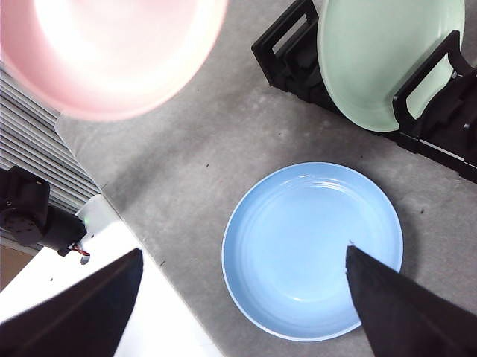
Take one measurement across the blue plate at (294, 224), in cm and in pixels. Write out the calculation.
Actual size ≈ 19.4 cm
Edges: (255, 324), (362, 175)
Size in the image = √((362 − 255)² + (324 − 175)²) = 183 px
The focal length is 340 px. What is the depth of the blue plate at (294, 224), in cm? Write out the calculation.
Depth = focal length × actual size ÷ size in the image = 340 × 19.4 ÷ 183 = 36.0 cm
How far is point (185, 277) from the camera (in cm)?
43.8
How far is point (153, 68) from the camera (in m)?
0.282
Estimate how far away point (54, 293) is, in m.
0.526
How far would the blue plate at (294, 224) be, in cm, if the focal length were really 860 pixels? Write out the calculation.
Depth = focal length × actual size ÷ size in the image = 860 × 19.4 ÷ 183 = 91.2 cm
